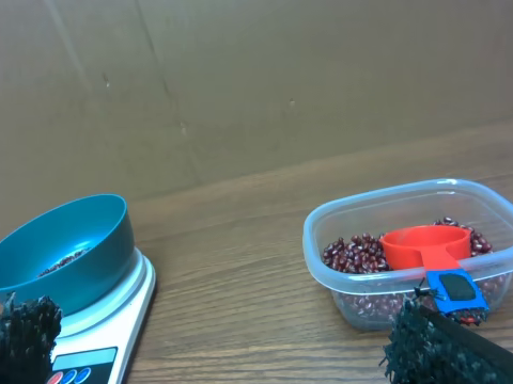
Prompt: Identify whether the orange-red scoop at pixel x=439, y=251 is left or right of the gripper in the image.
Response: right

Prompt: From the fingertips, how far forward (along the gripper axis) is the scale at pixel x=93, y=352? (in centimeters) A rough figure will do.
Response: 16 cm

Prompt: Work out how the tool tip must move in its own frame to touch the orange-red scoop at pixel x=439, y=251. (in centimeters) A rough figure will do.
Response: right 15 cm, down 7 cm and forward 13 cm

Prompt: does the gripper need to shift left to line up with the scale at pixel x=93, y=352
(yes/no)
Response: yes

